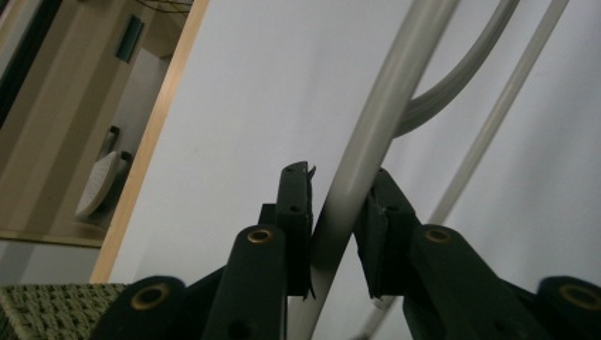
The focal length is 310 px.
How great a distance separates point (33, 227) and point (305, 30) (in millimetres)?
1346

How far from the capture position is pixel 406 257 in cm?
7.6

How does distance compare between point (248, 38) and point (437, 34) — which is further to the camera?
point (248, 38)

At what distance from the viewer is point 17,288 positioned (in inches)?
10.92

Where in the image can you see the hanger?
[383, 121]

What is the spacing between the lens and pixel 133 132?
1.85 meters

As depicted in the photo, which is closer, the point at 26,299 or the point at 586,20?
the point at 586,20

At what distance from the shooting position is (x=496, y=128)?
19.3 cm

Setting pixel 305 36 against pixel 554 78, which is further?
pixel 305 36

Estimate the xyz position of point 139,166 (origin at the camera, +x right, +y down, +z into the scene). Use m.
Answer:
(-0.253, -0.005, 0.480)

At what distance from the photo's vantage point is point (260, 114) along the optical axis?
0.33 m

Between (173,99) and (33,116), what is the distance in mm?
1065

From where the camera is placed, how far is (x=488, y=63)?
209 mm

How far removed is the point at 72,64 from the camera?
123.3 centimetres

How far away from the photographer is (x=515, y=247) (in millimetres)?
170

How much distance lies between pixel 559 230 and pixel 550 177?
0.095 feet

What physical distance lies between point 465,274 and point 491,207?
14.7 centimetres

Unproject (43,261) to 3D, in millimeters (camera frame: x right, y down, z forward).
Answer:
(-963, 342, 1139)
